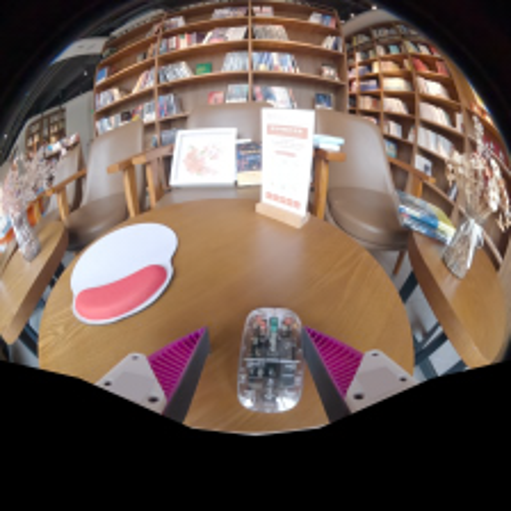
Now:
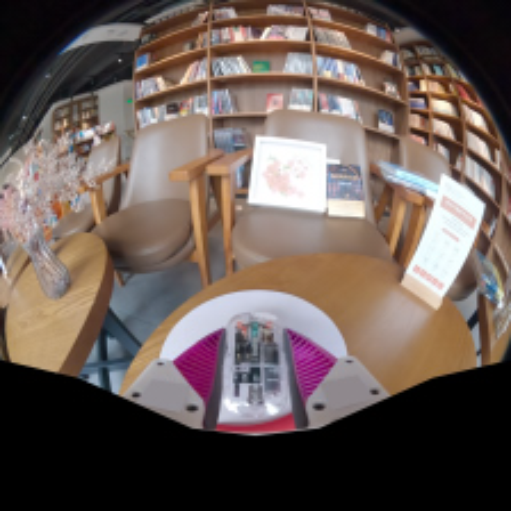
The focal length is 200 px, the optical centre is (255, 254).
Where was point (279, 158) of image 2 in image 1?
[196, 146]
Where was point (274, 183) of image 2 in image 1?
[192, 166]
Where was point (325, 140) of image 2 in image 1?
[236, 124]
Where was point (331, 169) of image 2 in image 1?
[241, 148]
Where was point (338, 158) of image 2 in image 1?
[250, 137]
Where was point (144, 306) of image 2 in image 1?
hidden
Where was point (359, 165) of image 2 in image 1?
hidden
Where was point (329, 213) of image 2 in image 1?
[239, 183]
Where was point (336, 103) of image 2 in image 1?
[270, 93]
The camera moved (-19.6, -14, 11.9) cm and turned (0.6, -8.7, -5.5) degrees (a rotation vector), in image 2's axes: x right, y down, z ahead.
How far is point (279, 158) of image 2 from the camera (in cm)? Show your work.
In image 1: (196, 146)
Lens distortion: too large to triangulate
Depth ≈ 72.7 cm
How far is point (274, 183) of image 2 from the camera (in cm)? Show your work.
In image 1: (192, 166)
Lens distortion: too large to triangulate
Depth ≈ 73.7 cm
